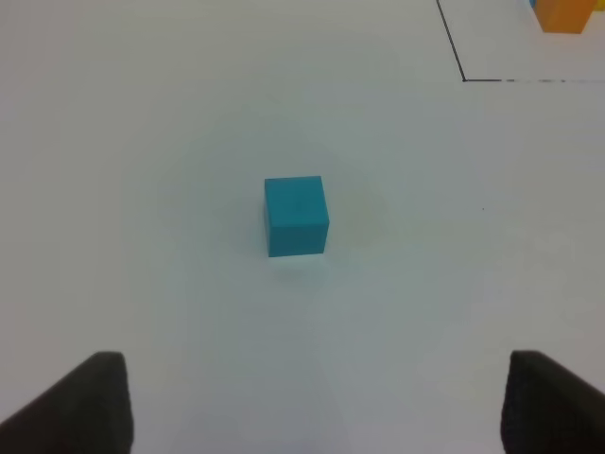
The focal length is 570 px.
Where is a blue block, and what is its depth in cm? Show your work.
Pixel: (297, 221)
Edge pixels: (294, 178), (299, 254)
Apparent size = sqrt((299 - 294)^2 + (254 - 178)^2) = 76 px
Real size ≈ 5.3 cm
Depth = focal length * real size / apparent size = 570 * 5.3 / 76 = 39.8 cm
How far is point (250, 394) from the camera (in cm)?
34.6
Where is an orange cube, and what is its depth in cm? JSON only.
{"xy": [560, 16], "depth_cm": 54.8}
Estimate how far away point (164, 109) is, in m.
0.469
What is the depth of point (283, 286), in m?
0.388
